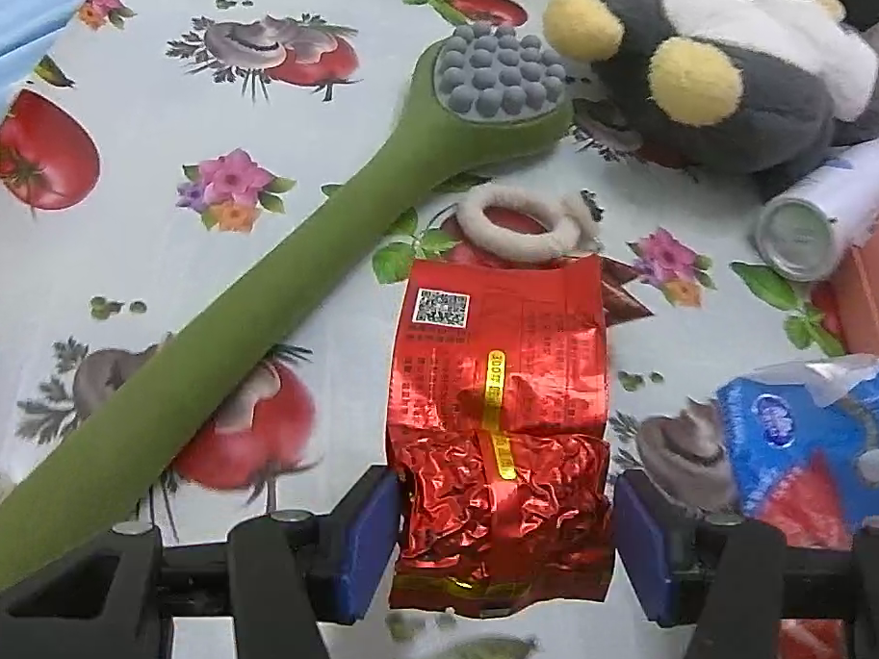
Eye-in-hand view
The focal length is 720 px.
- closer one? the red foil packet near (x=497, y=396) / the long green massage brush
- The red foil packet, by the look of it.
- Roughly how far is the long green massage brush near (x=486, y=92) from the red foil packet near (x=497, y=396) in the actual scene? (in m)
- Looks like 0.266 m.
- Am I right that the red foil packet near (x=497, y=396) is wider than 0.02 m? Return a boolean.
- true
